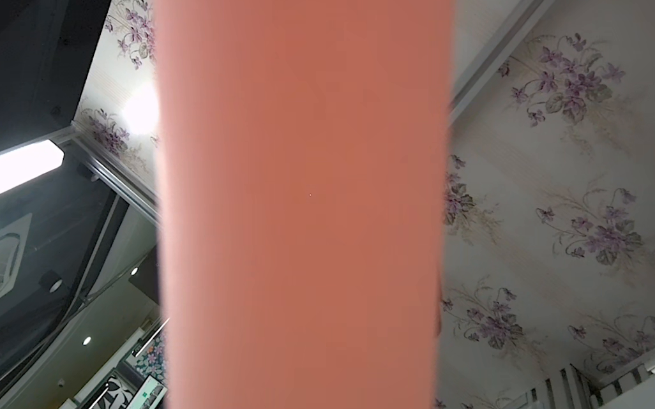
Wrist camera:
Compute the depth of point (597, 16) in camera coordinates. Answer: 0.531 m
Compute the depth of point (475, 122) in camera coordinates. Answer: 0.624 m
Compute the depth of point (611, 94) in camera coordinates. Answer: 0.563 m
